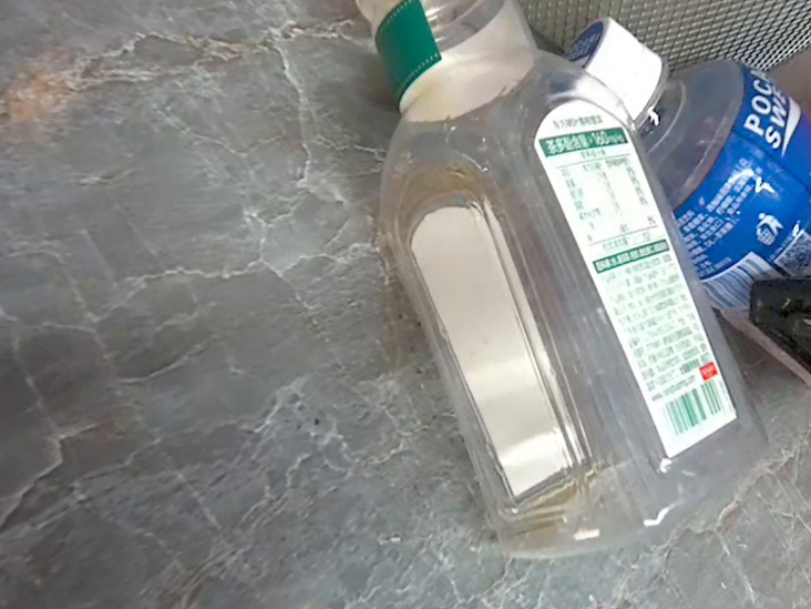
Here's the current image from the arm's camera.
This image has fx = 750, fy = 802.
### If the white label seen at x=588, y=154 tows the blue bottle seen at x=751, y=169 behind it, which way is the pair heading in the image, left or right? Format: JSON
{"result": "left"}

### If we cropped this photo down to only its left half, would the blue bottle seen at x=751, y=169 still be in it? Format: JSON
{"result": "no"}

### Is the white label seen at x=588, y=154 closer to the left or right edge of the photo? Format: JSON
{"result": "right"}

